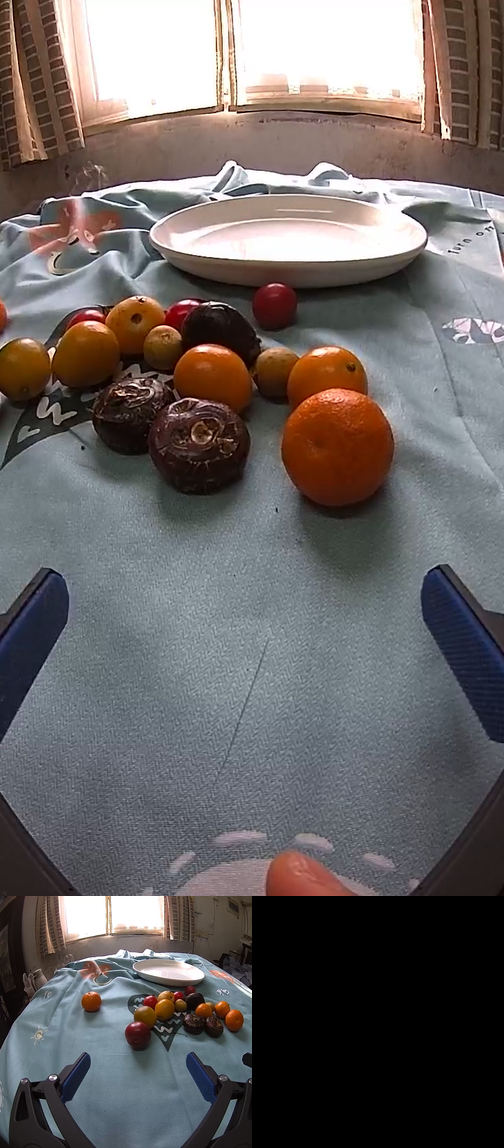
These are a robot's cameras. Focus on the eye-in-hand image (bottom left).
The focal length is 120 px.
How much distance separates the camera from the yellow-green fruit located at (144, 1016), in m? approximately 0.194 metres
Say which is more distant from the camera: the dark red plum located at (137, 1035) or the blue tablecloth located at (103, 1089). the dark red plum
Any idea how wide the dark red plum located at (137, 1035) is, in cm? approximately 3.7 centimetres
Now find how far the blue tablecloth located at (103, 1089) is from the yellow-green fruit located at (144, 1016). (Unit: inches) approximately 5.0 inches
